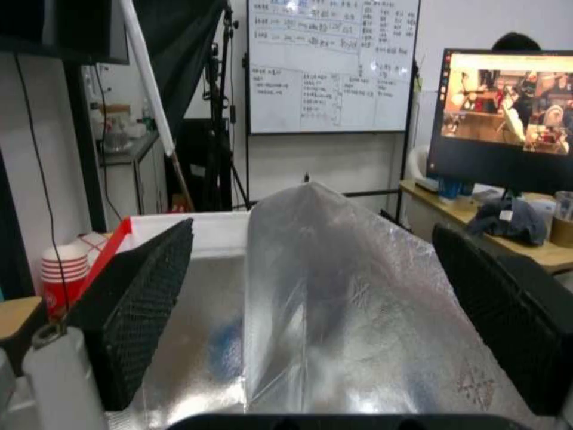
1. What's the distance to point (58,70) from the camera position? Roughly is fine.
0.88 meters
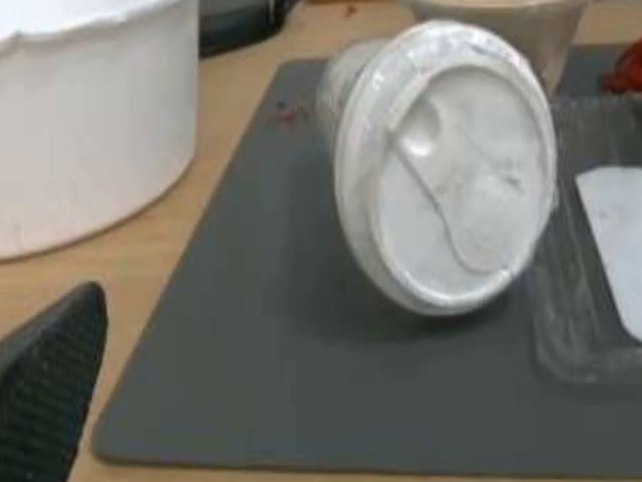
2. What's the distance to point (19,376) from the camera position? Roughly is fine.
0.09 meters
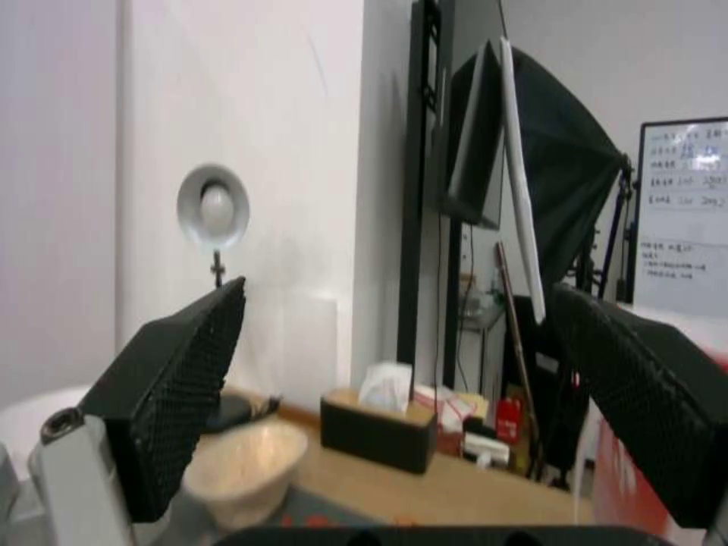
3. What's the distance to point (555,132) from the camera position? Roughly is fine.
1.21 meters
